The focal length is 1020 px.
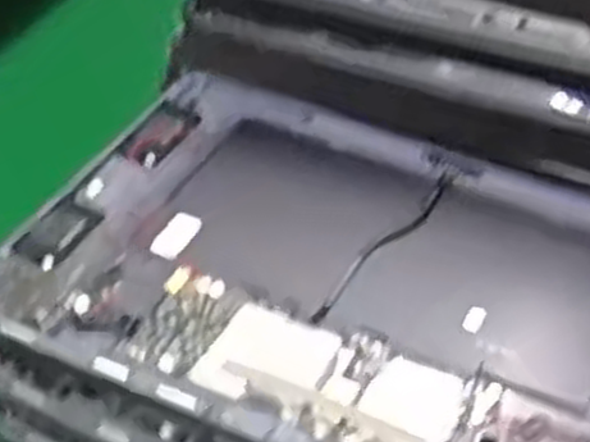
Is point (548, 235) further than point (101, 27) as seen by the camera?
No

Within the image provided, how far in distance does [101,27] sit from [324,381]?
13.57 inches

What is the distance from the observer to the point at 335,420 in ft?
1.075

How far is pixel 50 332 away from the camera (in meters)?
0.352

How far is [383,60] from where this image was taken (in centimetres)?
43.1

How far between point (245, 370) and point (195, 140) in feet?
0.415

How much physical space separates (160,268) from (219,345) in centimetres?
4.3

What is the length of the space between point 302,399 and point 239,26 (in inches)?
7.36

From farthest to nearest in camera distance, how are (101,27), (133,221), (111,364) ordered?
(101,27)
(133,221)
(111,364)

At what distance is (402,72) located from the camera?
43.0 cm

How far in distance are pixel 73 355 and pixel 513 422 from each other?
5.82 inches

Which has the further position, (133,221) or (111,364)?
(133,221)

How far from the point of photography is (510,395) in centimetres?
33.3

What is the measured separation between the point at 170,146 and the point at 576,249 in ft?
0.560

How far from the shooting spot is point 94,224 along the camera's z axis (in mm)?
395

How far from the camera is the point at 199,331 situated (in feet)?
1.163

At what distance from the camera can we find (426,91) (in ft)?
1.407

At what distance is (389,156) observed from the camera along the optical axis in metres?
0.429

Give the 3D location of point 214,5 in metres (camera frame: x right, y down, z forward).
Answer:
(-0.034, -0.091, 0.451)

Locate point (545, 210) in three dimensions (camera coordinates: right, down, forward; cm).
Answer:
(10.1, -0.4, 40.8)

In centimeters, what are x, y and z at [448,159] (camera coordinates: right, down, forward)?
(6.4, -2.5, 42.7)

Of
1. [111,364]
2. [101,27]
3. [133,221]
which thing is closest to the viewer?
[111,364]

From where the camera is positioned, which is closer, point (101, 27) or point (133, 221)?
point (133, 221)
